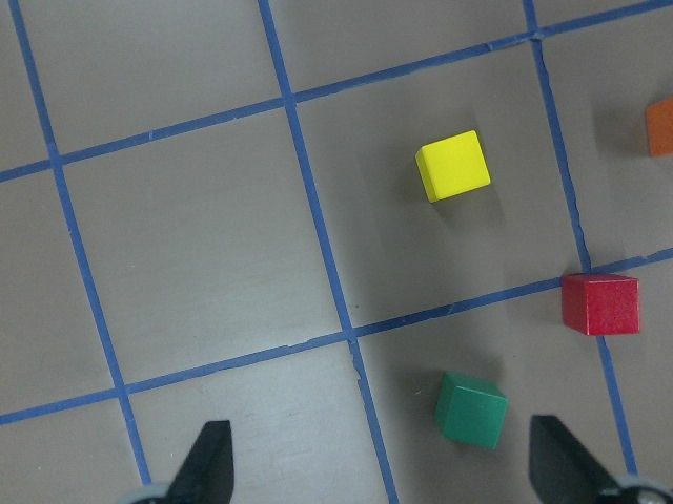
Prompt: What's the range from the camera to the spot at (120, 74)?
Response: 0.475 m.

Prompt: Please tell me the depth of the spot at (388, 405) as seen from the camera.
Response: 0.486 m.

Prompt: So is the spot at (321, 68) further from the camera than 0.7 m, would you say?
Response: No.

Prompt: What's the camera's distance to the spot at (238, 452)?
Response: 0.492 m.

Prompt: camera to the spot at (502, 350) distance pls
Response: 0.481 m.

